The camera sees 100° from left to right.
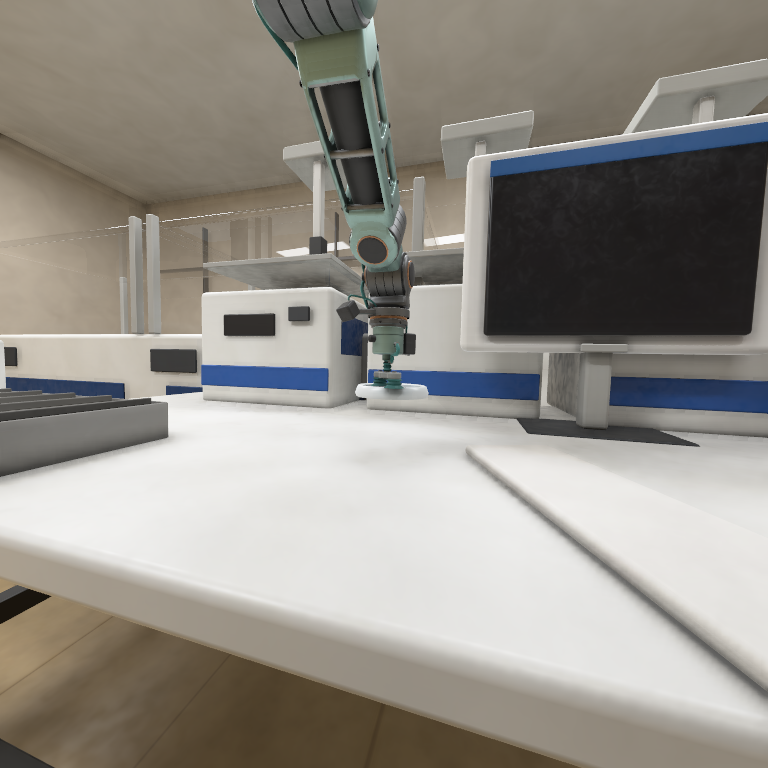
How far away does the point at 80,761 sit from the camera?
727 mm

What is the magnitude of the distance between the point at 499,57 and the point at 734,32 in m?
1.554

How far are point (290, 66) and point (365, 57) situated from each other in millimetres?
3248

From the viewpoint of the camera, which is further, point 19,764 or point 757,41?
point 757,41

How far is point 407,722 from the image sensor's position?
0.821m

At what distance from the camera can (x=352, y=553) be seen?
26.8 cm

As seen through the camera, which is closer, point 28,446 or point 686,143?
point 28,446

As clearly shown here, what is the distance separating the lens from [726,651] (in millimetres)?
173

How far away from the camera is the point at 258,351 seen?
1167 millimetres

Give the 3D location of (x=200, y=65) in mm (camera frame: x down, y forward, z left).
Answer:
(-2531, 2535, 1458)

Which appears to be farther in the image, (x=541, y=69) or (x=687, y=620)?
(x=541, y=69)

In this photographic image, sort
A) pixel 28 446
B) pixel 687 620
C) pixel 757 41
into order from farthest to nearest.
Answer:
pixel 757 41 > pixel 28 446 > pixel 687 620

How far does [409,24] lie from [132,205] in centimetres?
457.6

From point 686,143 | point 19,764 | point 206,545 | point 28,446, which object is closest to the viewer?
point 206,545

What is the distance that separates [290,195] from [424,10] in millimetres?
2564

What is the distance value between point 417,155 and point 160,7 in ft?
7.725

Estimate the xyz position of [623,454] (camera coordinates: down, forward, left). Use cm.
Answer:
(13.3, 60.0, -45.0)

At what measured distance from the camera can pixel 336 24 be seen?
253 mm

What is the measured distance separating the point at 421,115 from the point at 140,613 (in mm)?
3884

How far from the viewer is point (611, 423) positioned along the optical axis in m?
0.873

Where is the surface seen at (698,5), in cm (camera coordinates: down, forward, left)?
(-241.7, 203.8, -200.9)

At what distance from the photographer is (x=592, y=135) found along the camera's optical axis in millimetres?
3196

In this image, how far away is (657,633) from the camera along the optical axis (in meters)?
0.194
